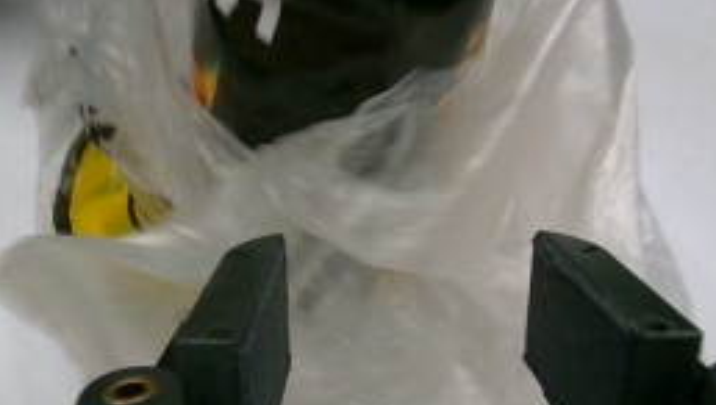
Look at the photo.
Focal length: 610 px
- depth of the snack bag at pixel (356, 1) (metres): 0.131
- the surface at (609, 325) distance from lens (metres): 0.075
- depth gap the surface at (703, 134) vs the surface at (659, 339) (metres): 0.219
- the snack bag at pixel (356, 1) / the surface at (711, 342) distance (metres): 0.177
- line length the surface at (609, 325) to the surface at (634, 20) (metres): 0.329
- farthest of the surface at (187, 353) and the surface at (634, 20): surface at (634, 20)
- depth order the surface at (711, 342) vs the surface at (661, 206) - farther: surface at (661, 206)
- the surface at (661, 206)–the surface at (659, 339) distance (metres): 0.208
